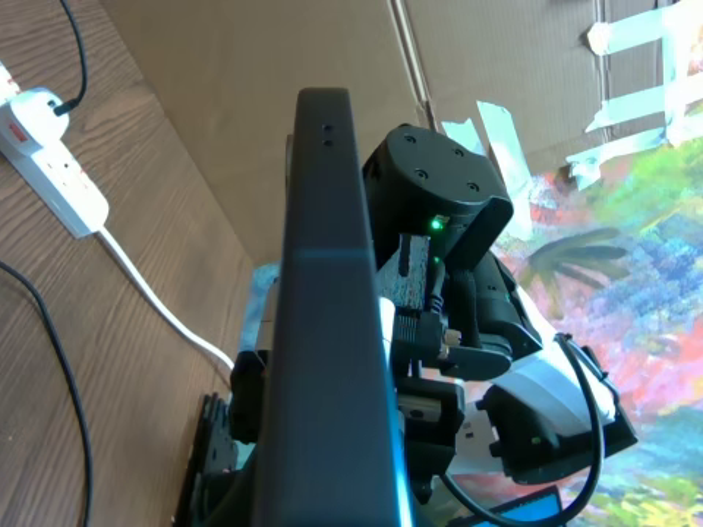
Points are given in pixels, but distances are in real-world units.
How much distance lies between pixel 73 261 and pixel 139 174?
0.230m

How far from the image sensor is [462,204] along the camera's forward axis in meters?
0.215

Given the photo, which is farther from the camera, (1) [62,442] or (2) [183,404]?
(2) [183,404]

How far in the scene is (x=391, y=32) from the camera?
31.20 inches

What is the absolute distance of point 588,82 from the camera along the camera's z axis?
0.867m

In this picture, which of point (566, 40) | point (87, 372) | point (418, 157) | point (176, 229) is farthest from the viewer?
point (566, 40)

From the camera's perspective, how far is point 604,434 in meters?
0.423

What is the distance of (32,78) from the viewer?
523mm

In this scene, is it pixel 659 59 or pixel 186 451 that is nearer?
pixel 186 451

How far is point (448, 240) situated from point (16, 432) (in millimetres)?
381

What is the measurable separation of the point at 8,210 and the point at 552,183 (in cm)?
92.3

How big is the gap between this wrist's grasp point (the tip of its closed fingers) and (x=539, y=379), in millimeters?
308

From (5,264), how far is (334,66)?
0.599 m

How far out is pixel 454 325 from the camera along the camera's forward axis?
27.6 centimetres

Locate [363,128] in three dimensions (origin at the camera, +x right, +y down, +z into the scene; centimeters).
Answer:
(2.2, -25.0, 88.2)

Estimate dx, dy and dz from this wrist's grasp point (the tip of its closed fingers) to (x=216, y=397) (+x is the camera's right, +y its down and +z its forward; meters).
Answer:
(-0.190, 0.159, 0.582)

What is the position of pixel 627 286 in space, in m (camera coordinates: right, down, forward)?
(0.655, 0.054, 1.156)

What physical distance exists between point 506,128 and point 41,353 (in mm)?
822

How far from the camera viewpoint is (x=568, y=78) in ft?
2.819

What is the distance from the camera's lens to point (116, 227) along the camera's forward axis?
59.1 centimetres

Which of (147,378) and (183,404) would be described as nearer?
(147,378)

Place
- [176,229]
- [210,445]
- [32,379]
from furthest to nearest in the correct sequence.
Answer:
[176,229]
[210,445]
[32,379]

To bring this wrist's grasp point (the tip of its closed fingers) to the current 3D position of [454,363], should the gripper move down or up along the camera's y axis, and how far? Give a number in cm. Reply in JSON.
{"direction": "down", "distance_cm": 2.4}

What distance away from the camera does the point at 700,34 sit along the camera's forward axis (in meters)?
0.833

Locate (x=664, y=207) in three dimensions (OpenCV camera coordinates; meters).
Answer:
(0.663, -0.120, 1.035)

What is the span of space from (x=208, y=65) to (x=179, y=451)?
61.4cm

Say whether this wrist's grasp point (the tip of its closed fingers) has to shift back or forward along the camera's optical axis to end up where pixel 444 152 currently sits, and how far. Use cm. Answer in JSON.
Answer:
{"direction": "forward", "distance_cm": 14.4}
